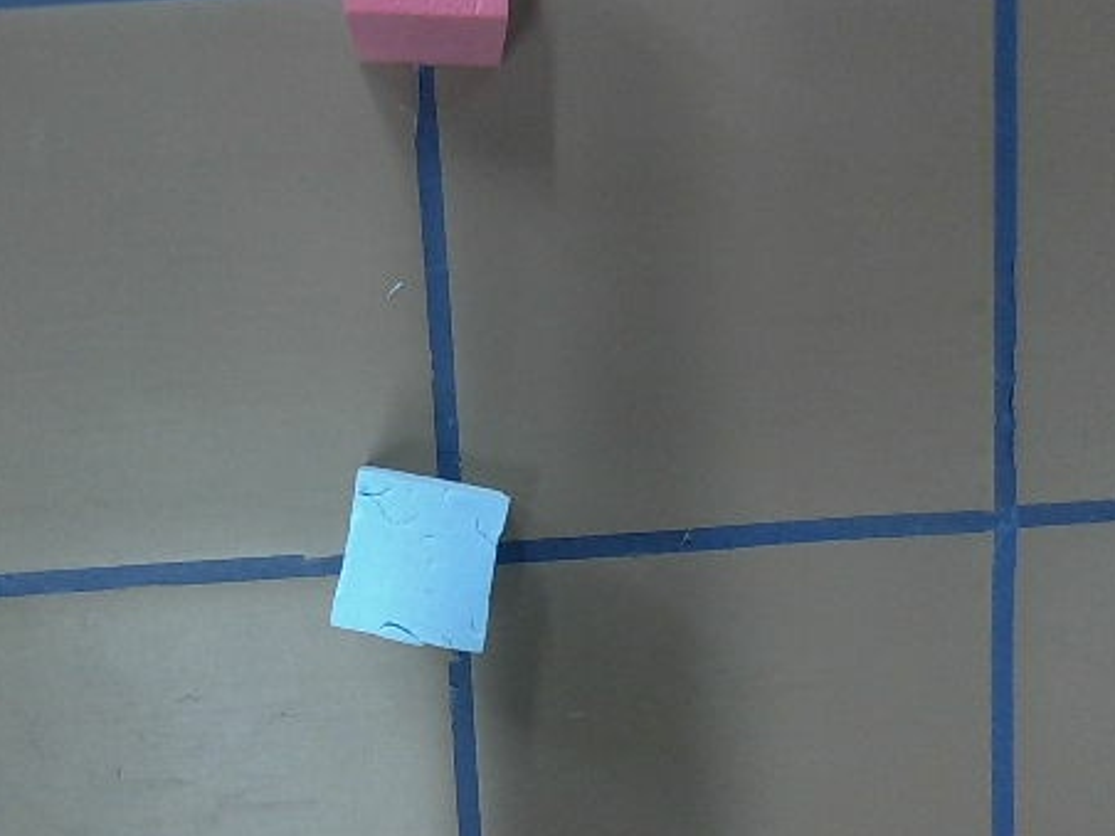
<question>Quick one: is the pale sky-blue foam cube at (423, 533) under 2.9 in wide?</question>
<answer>yes</answer>
